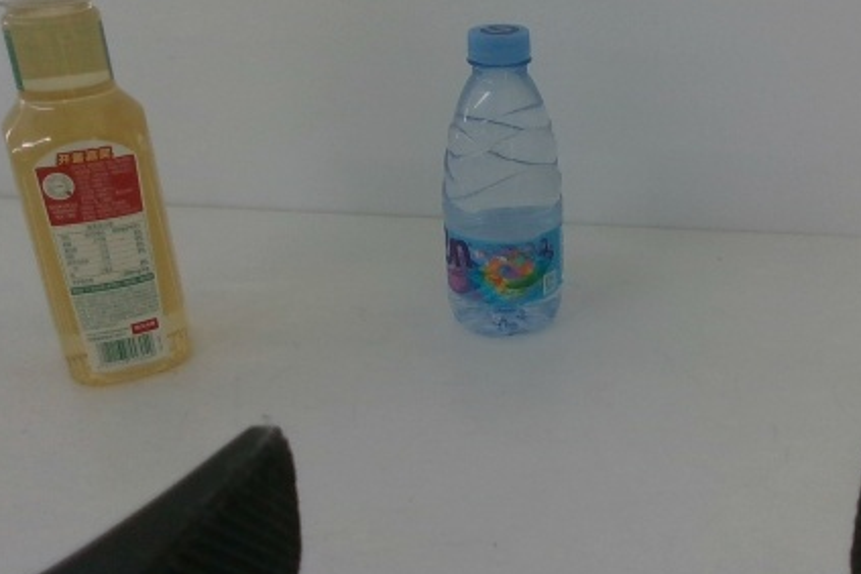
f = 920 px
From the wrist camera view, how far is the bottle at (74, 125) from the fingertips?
367 mm
